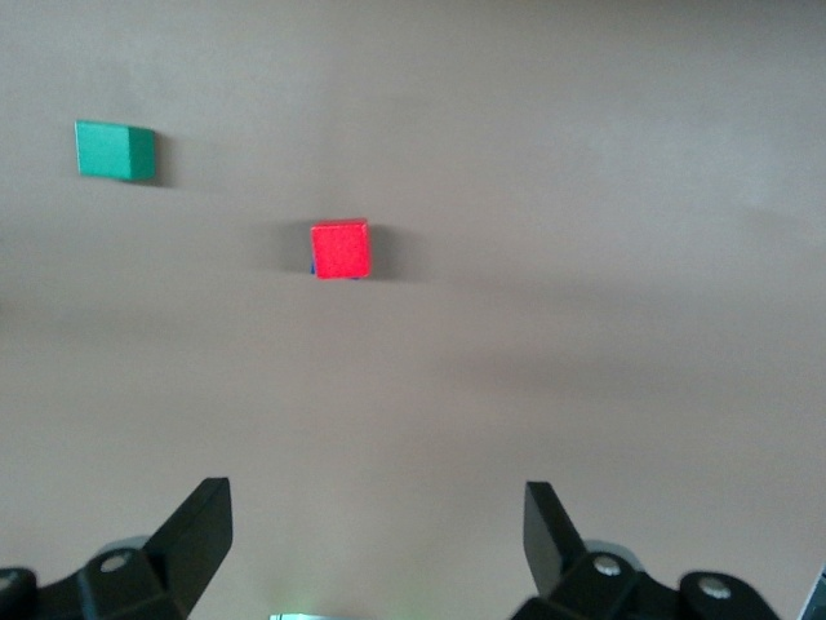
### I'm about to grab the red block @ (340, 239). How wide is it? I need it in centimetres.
5.7

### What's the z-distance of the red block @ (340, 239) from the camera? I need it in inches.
19.2

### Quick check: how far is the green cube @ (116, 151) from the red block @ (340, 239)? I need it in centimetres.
22.6

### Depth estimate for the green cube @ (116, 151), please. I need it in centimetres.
47.0

